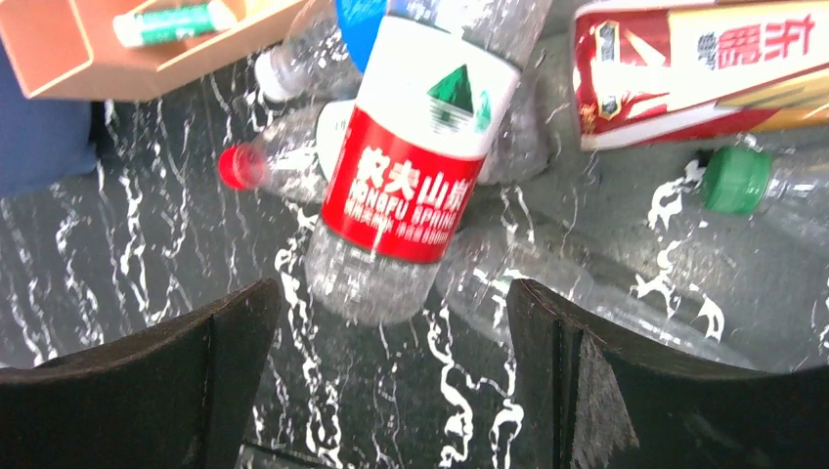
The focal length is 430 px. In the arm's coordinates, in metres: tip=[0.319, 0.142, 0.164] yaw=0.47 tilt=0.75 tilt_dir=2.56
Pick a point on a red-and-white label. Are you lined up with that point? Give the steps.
Red-and-white label: pixel (439, 85)
Spot straight below the gripper: (432, 258)
Error right in the picture ≈ 0.006 m
Error up in the picture ≈ 0.070 m
Picture right, in the arm's axes = (cos(yaw), sin(yaw)) = (cos(0.47), sin(0.47)) = (0.892, 0.453)
Picture up, in the arm's axes = (-sin(yaw), cos(yaw)) = (-0.453, 0.892)
Move = error right × picture right + error up × picture up = 0.006 × (0.892, 0.453) + 0.070 × (-0.453, 0.892) = (-0.026, 0.065) m
Goal = tip + move = (0.319, 0.142) + (-0.026, 0.065) = (0.293, 0.207) m
Length of the move = √((-0.026)² + 0.065²) = 0.070 m
Lined up (within 0.02 m)? 0.070 ≥ 0.02, so no
